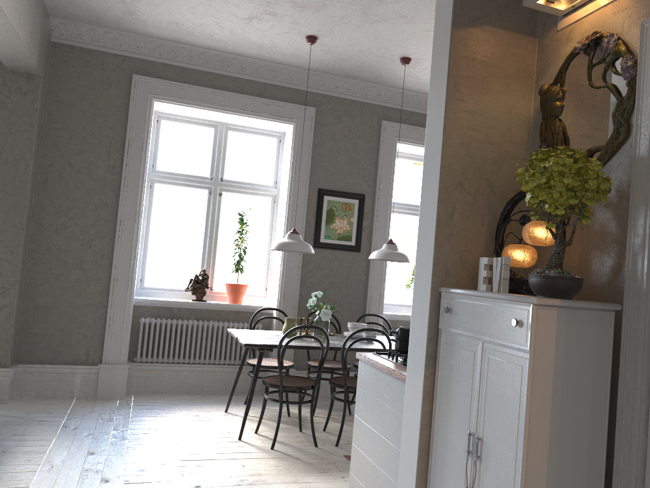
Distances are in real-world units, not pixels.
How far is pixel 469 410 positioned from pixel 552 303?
58 centimetres

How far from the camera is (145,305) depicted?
17.8 ft

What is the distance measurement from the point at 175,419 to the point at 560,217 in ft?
12.1

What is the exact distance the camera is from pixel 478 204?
253 centimetres

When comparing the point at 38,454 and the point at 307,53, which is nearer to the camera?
the point at 38,454

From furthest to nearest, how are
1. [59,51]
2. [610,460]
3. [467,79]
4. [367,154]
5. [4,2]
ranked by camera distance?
[367,154] > [59,51] > [4,2] > [467,79] > [610,460]

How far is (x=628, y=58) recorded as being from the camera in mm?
2088

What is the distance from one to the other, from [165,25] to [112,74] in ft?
2.45

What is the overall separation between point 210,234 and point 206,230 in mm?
61

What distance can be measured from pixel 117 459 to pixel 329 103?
3.85 m

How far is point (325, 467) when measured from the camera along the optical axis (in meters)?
3.80

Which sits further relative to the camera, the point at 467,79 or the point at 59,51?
the point at 59,51

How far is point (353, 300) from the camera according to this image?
19.4 feet

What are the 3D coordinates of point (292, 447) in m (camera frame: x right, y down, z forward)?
(-0.42, 1.50, 4.14)

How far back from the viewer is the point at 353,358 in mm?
5902

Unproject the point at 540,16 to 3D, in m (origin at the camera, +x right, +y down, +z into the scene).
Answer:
(0.90, -1.08, 2.66)

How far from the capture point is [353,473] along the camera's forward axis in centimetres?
323

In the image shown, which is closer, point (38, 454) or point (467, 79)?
point (467, 79)

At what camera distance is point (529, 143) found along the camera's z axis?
8.64 ft

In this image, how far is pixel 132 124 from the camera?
519 cm

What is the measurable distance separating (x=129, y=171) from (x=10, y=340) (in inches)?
68.6

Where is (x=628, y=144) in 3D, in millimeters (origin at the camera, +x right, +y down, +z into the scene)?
(1033, -368, 2083)

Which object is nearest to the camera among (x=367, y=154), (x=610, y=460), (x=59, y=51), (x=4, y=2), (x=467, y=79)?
(x=610, y=460)
